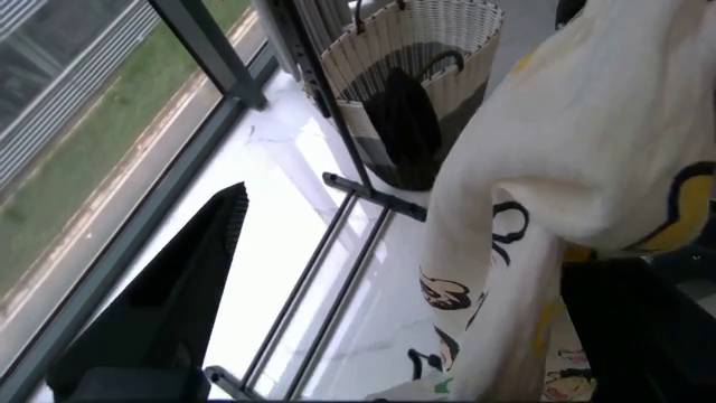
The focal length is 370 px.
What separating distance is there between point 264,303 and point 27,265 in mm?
726

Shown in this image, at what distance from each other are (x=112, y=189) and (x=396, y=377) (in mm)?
1119

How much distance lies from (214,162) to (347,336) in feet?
2.845

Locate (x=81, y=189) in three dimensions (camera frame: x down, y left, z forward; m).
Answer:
(-0.049, 0.881, 1.175)

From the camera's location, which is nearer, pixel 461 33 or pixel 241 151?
pixel 461 33

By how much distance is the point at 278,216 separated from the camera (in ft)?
4.224

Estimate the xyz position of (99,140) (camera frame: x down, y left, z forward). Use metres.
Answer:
(-0.209, 0.824, 1.176)

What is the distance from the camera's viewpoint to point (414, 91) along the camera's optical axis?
0.785m

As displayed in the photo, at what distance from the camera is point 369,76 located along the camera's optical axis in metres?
1.133

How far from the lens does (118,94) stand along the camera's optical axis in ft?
3.899

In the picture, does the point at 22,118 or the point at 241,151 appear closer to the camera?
the point at 22,118

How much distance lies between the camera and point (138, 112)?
1260 millimetres

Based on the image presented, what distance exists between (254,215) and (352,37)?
0.683 meters

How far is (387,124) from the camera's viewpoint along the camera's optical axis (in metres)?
0.828

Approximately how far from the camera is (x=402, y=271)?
1.116 m

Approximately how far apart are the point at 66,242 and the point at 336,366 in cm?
95.9

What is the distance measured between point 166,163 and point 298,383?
37.23 inches

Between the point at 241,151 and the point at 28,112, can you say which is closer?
the point at 28,112

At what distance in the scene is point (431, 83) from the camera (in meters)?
0.816

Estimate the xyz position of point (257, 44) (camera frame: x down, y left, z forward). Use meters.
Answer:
(-0.699, 0.412, 1.577)

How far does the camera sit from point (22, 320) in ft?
3.726
